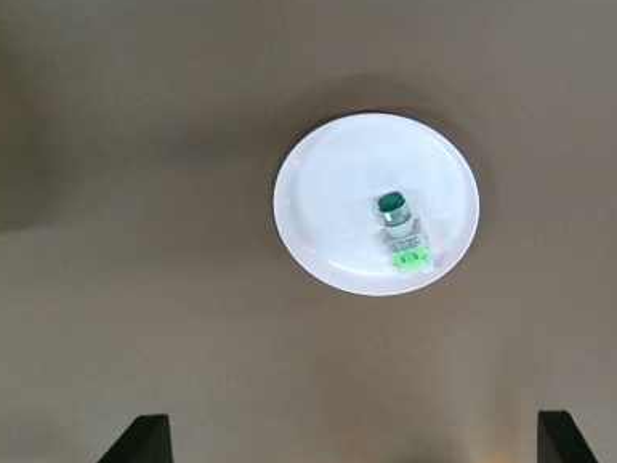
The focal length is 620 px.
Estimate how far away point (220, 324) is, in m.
0.64
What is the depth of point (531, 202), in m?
0.57
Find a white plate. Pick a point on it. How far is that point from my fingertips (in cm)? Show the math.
Where the fingertips would meet: pixel (355, 423), depth ≈ 16.4 cm
White plate: pixel (362, 156), depth ≈ 54.7 cm
Forward = object depth - fingertip depth = 54.7 - 16.4 = 38.3 cm
Right of the fingertips ≈ -1.8 cm
Down from the fingertips ≈ -9.7 cm
Total distance = sqrt(forward^2 + right^2 + down^2) = sqrt(38.3^2 + (-1.8)^2 + (-9.7)^2) = 39.6 cm
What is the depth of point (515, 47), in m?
0.51
